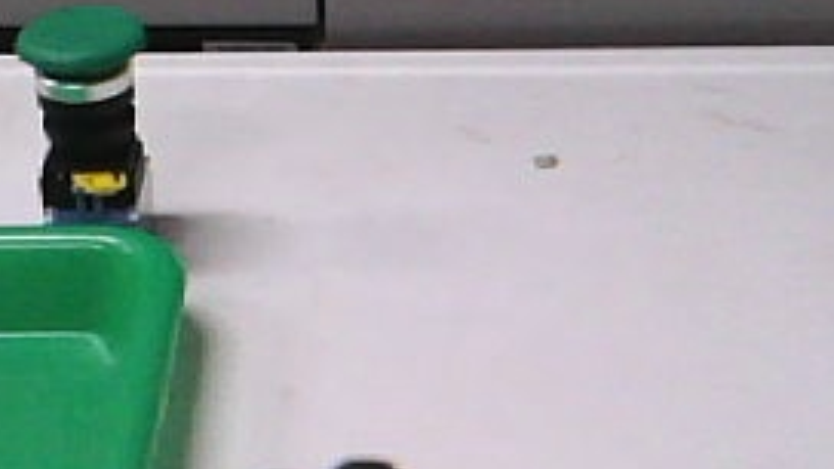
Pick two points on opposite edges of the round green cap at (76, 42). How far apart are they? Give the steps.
Actual size ≈ 3.7 cm
Opposite edges: (16, 42), (142, 42)
Apparent size = 142 − 16 = 126 px
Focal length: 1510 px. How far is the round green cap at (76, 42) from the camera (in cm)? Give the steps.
Distance = focal length × actual size ÷ apparent size = 1510 × 3.7 ÷ 126 = 44.3 cm
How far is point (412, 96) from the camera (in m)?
0.569
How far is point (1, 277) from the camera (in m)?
0.439
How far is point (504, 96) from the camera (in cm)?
56.6
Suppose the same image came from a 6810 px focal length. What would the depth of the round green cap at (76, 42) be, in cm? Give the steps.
Distance = focal length × actual size ÷ apparent size = 6810 × 3.7 ÷ 126 = 200.0 cm
